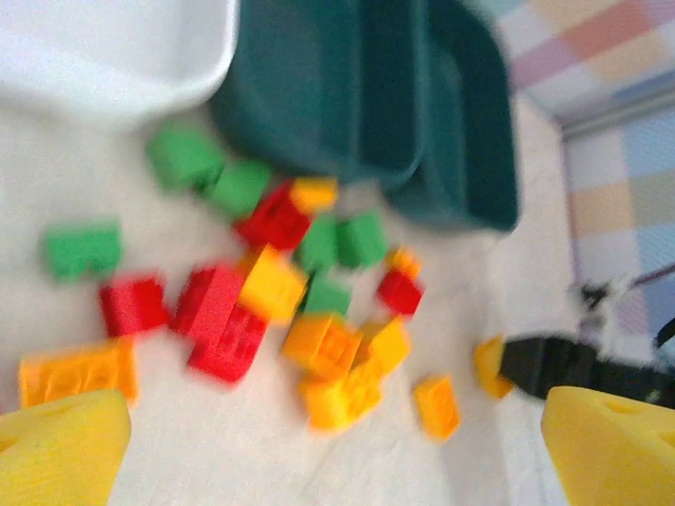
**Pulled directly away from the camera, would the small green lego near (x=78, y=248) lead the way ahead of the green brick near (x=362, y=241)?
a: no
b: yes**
a

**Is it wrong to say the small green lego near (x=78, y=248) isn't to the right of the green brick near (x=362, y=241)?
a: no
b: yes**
a

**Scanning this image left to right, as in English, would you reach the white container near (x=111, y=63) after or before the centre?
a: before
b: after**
a

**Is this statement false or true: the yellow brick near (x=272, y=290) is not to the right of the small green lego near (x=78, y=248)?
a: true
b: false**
b

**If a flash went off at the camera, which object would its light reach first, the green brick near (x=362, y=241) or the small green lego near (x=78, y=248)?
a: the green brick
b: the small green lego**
b

